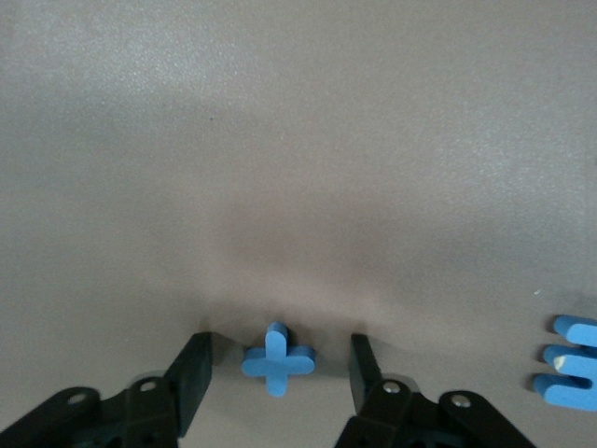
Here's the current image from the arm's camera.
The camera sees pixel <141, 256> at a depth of 14.7 centimetres.
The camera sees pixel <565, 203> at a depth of 13.6 centimetres.
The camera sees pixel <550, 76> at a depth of 12.7 centimetres.
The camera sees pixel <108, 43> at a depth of 13.0 centimetres.
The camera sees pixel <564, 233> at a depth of 13.9 centimetres.
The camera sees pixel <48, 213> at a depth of 14.5 centimetres.
